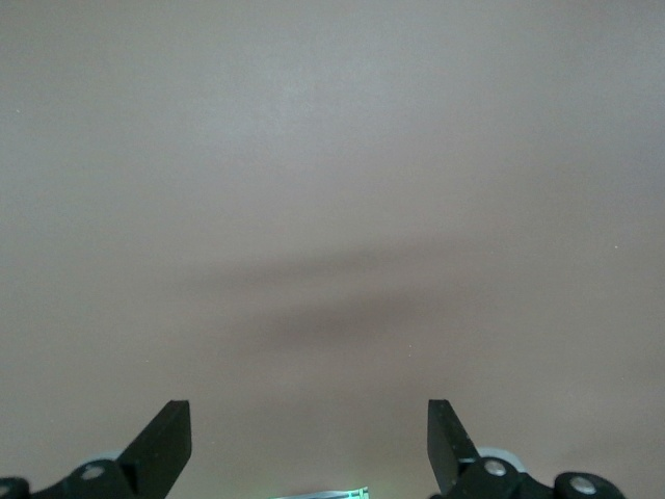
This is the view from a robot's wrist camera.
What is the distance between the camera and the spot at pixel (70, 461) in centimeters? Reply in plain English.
The depth is 62.4cm.

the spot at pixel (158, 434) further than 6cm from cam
Yes

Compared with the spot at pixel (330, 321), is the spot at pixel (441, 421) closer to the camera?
Yes

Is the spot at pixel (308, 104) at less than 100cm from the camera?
Yes

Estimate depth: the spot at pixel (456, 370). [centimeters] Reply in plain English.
Approximately 62.2cm.

